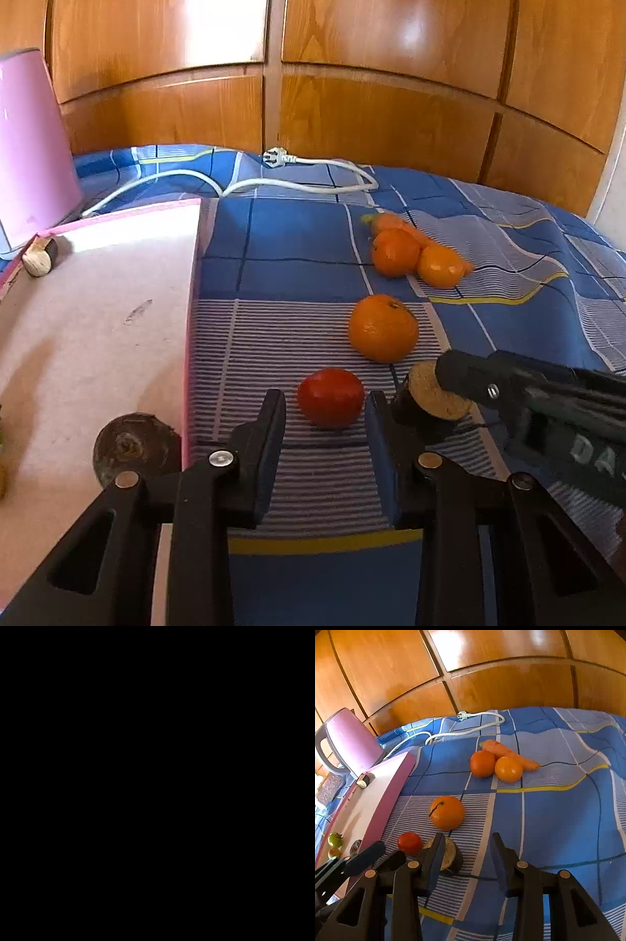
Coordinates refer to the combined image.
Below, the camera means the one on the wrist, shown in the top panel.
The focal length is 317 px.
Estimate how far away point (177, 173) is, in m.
0.371
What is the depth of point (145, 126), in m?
0.363
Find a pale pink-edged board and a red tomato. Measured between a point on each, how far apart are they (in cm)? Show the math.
Pale pink-edged board: at (69, 328), depth ~ 16.4 cm
Red tomato: at (330, 397), depth ~ 13.4 cm
Offset in the image plane ~ 17.8 cm
Depth offset = 16.4 - 13.4 = 3.0 cm
Total distance = sqrt(offset in the image plane**2 + depth offset**2) = sqrt(17.8**2 + 3.0**2) = 18.1 cm
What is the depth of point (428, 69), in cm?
35.8
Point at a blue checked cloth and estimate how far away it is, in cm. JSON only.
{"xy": [558, 286], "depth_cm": 21.9}
